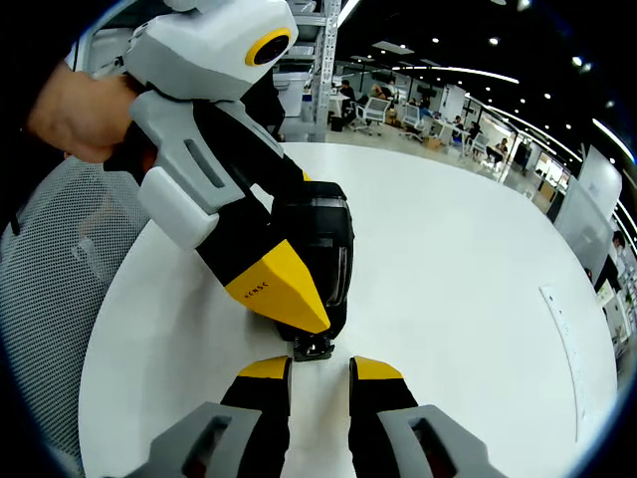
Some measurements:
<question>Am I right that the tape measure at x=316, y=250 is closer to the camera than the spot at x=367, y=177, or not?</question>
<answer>yes</answer>
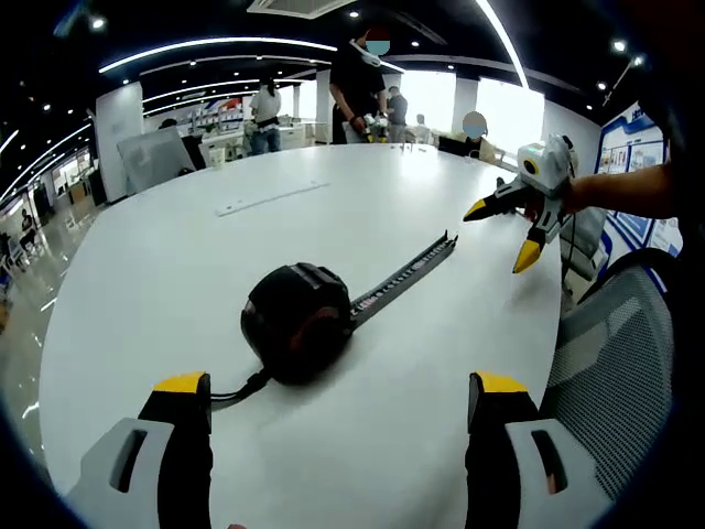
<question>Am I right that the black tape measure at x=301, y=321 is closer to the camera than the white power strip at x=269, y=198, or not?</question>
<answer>yes</answer>
